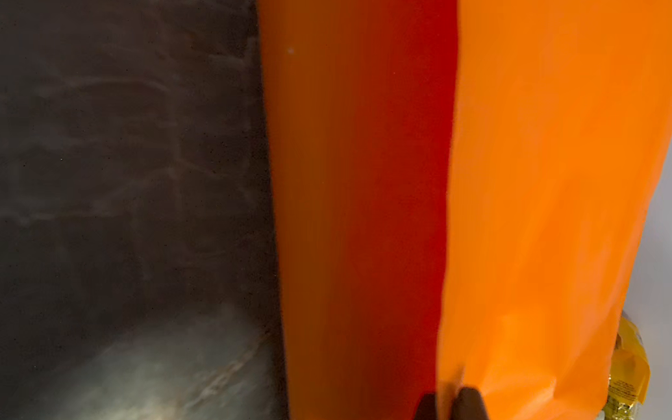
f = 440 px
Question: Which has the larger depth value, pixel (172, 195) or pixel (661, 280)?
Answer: Pixel (661, 280) sits farther back.

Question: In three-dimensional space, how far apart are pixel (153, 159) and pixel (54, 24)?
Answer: About 23 mm, straight-line.

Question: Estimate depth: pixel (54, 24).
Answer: I'd say 72 mm.

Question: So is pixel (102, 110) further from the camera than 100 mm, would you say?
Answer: no

